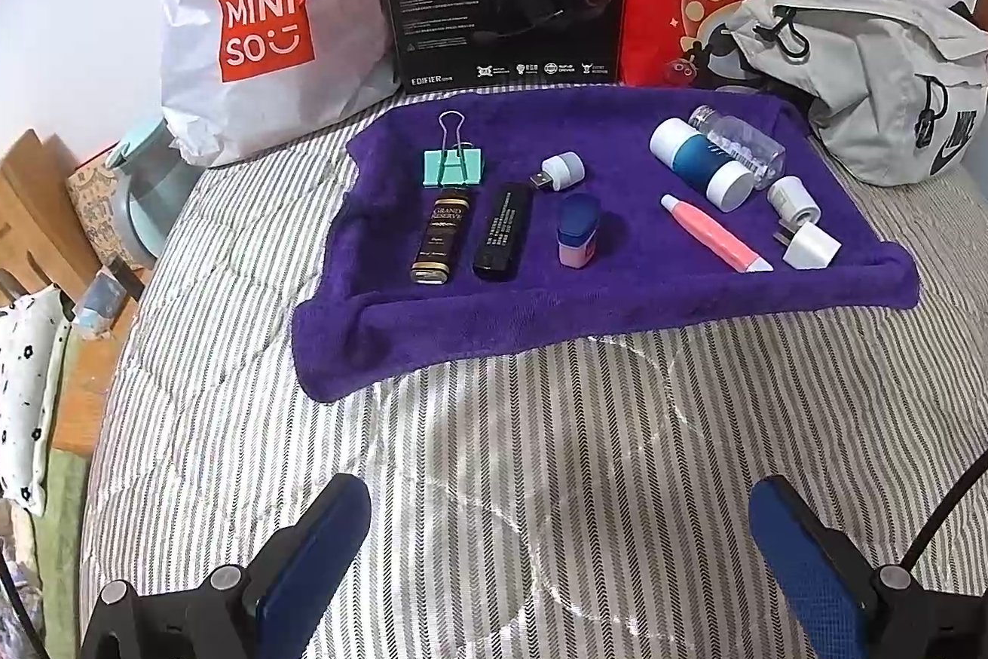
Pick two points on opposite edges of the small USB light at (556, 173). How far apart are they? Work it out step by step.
Actual span: about 3.7 cm
Edge pixels: (532, 183), (583, 164)
Span in pixels = sqrt((583 - 532)^2 + (183 - 164)^2) = 54 px
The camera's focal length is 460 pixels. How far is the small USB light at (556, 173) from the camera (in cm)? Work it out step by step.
Depth = focal length * actual span / span in pixels = 460 * 3.7 / 54 = 31.5 cm
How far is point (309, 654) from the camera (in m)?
0.160
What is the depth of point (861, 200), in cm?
33.2
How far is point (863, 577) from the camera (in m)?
0.065
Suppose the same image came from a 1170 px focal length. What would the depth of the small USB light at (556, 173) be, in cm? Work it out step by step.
Depth = focal length * actual span / span in pixels = 1170 * 3.7 / 54 = 80.2 cm
